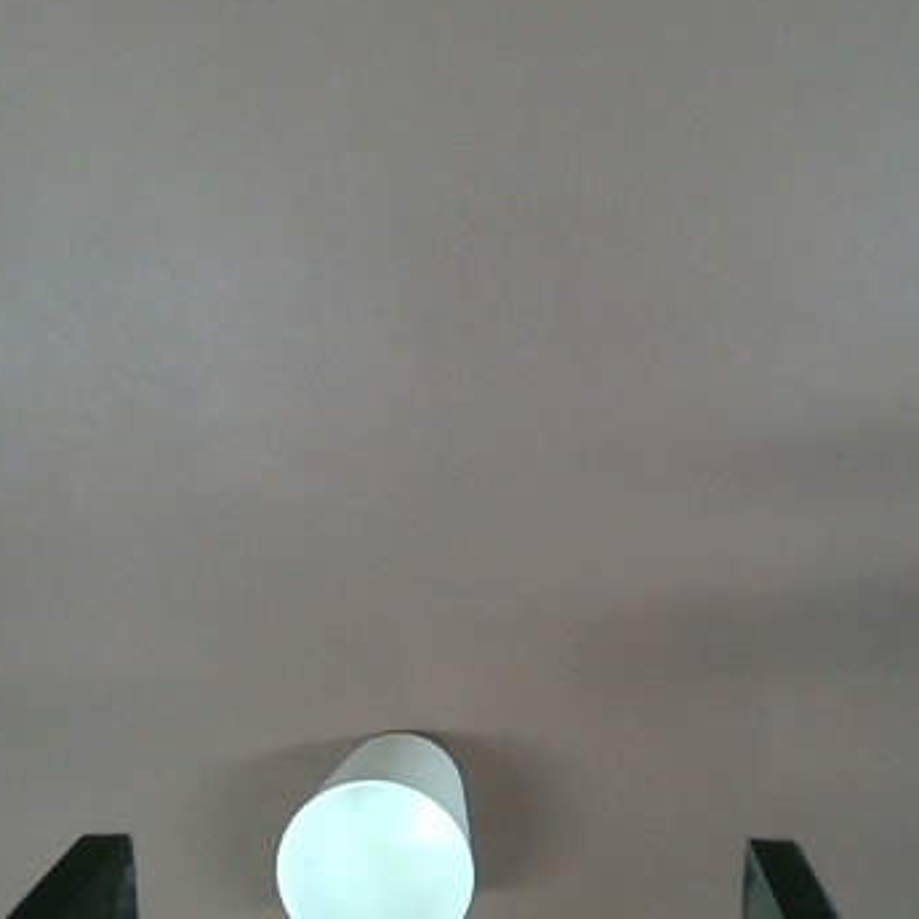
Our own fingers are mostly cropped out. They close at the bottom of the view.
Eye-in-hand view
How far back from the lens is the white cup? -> around 403 millimeters
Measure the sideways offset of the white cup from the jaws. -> left 41 millimeters
